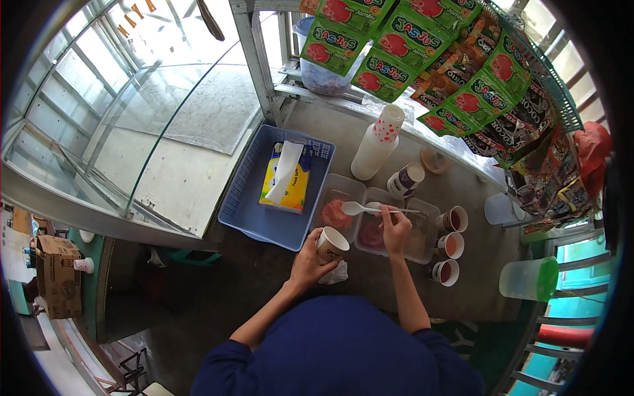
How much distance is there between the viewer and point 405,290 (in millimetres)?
374

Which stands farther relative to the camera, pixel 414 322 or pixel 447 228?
pixel 447 228

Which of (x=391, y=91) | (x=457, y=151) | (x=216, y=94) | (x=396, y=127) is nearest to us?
(x=391, y=91)

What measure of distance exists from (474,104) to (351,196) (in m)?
0.406

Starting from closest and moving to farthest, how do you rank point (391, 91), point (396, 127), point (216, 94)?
point (391, 91) → point (396, 127) → point (216, 94)

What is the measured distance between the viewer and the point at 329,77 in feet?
1.345

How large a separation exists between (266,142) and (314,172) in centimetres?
16.4

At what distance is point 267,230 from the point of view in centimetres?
51.8

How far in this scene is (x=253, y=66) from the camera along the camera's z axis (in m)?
0.313

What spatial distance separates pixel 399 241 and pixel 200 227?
0.444m

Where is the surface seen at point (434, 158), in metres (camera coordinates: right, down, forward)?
(0.404, -0.147, 0.549)

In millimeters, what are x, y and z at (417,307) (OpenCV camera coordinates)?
(237, 225, 356)

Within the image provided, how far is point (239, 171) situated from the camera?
48.3cm

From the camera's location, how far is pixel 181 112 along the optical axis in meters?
0.515

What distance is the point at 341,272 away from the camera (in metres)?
0.495

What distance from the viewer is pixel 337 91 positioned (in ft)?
1.378

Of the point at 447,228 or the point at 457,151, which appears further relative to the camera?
the point at 447,228

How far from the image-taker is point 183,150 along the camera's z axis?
1.593 ft

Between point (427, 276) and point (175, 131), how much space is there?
0.886 m

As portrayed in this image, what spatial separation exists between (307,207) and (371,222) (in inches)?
7.08

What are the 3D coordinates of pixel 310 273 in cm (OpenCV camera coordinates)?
(0.2, 14.4, 40.4)

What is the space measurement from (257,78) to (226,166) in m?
0.227

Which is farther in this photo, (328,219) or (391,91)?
(328,219)
